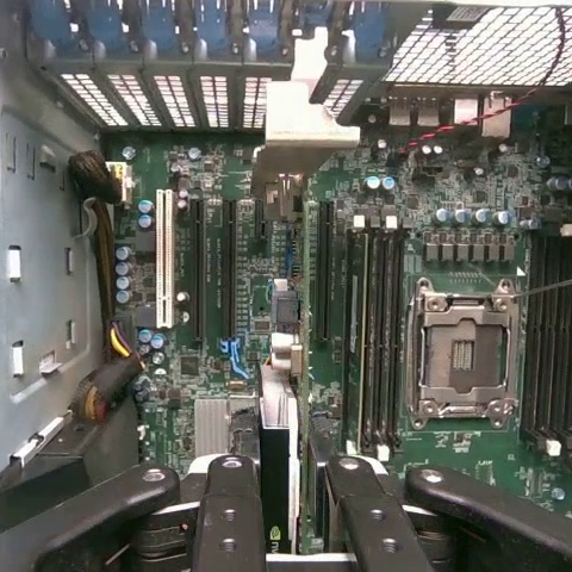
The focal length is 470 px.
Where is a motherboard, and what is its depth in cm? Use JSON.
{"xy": [428, 348], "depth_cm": 31.0}
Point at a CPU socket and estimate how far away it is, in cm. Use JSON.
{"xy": [462, 334], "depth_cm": 30.9}
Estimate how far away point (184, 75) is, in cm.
20.3
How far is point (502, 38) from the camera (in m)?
0.209
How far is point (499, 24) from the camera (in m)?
0.195
